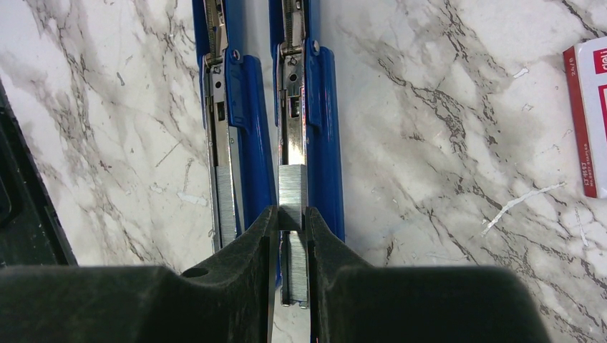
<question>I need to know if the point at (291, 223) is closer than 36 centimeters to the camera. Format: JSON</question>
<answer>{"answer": true}</answer>
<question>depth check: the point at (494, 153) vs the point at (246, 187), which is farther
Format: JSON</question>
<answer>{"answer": "point at (246, 187)"}</answer>
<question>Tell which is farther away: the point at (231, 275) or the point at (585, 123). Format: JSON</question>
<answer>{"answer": "point at (585, 123)"}</answer>
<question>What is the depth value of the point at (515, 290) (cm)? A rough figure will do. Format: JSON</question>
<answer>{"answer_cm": 3}</answer>
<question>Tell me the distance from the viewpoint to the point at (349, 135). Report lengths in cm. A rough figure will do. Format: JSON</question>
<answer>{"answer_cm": 18}</answer>
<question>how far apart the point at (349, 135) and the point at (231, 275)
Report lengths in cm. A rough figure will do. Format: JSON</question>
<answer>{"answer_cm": 13}</answer>
